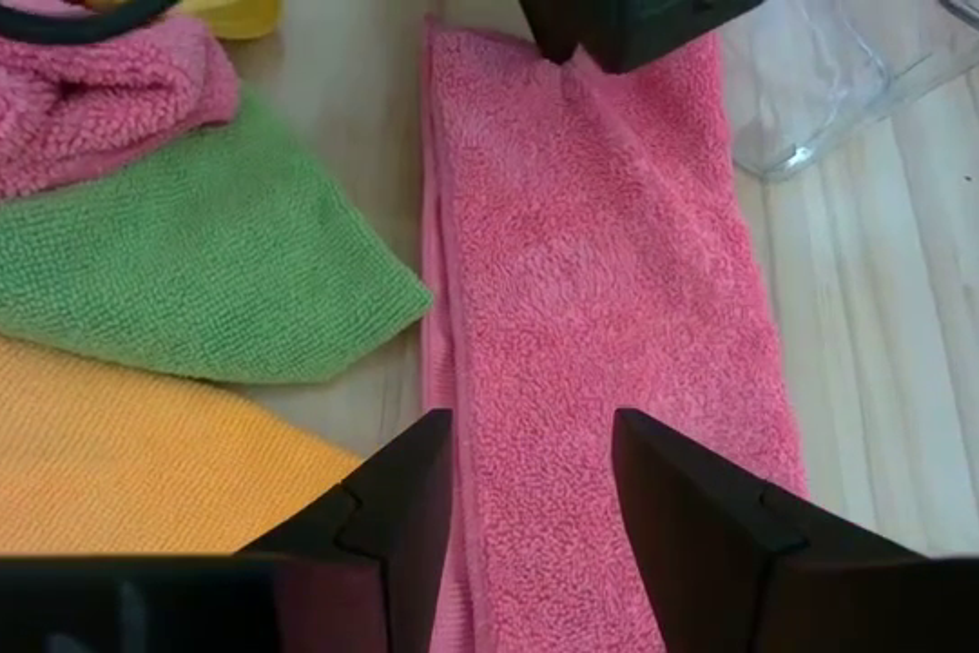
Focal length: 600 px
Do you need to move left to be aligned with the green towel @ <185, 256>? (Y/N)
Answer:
Y
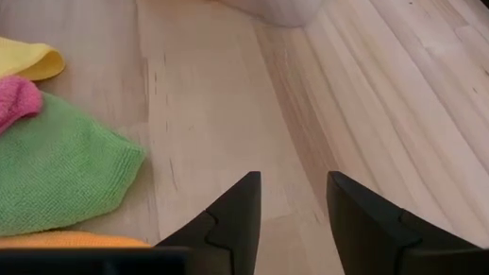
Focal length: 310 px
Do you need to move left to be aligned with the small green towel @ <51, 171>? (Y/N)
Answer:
Y
